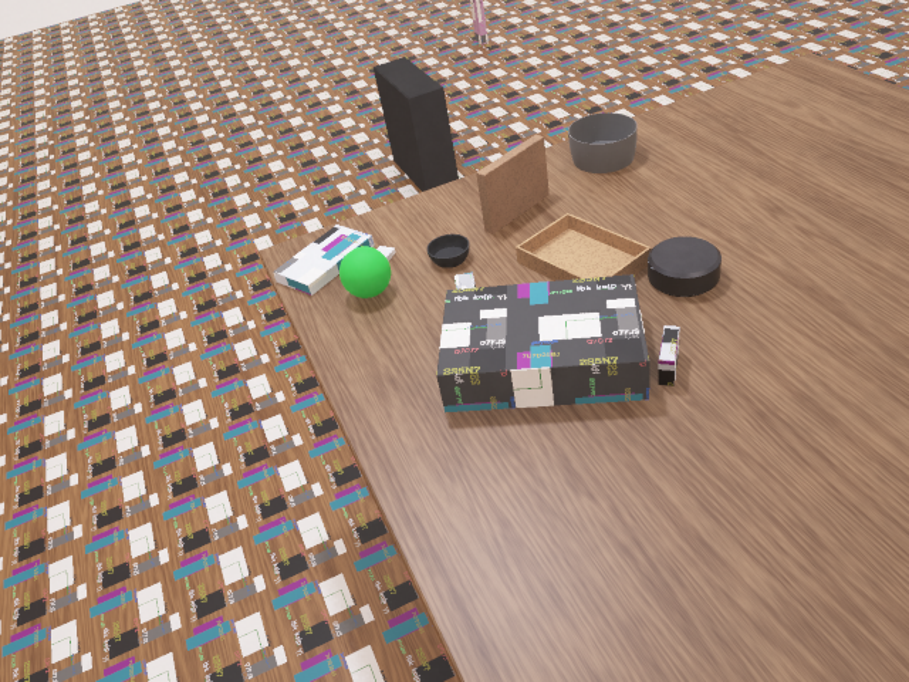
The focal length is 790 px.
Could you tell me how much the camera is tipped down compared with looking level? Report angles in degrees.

40 deg.

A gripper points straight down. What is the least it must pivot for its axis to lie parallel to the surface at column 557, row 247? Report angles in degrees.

89 deg.

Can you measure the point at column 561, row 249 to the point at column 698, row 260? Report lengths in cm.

19 cm.

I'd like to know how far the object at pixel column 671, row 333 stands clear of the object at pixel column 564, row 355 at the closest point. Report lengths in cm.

1 cm.

